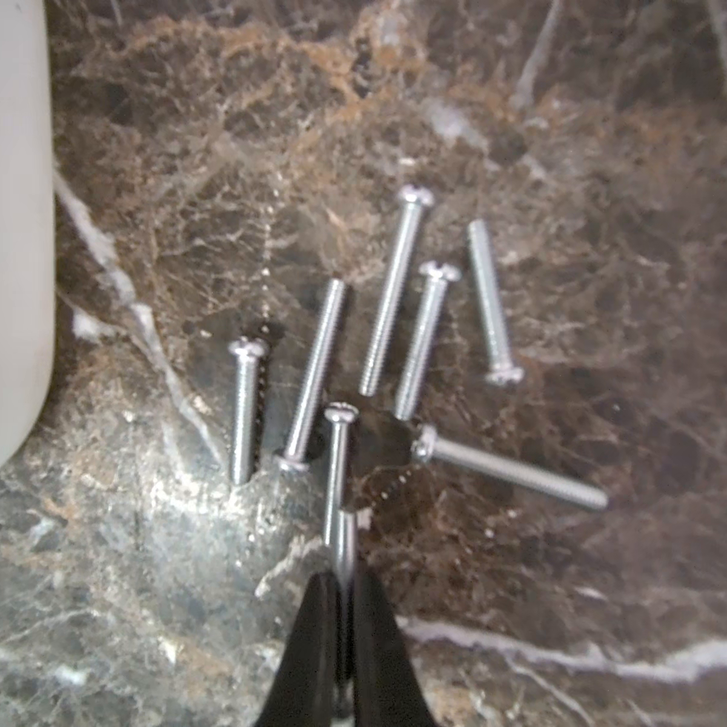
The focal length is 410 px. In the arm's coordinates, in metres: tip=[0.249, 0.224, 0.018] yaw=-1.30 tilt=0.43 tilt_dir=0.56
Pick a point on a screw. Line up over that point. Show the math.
Screw: pixel (337, 466)
Going straight down, the gripper lands at: (339, 598)
Gap right in the image ≈ -0.002 m
Gap up in the image ≈ 0.027 m
Image right, in the arm's axes = (cos(yaw), sin(yaw)) = (cos(-1.30), sin(-1.30)) = (0.267, -0.964)
Image up, in the arm's axes = (-sin(yaw), cos(yaw)) = (0.964, 0.267)
Move = gap right × image right + gap up × image up = -0.002 × (0.267, -0.964) + 0.027 × (0.964, 0.267) = (0.025, 0.009) m
Target = tip + move = (0.249, 0.224) + (0.025, 0.009) = (0.274, 0.233) m
Distance to move = √(0.025² + 0.009²) = 0.027 m
Lined up to begin with (within 0.02 m)? 0.027 ≥ 0.02, so no
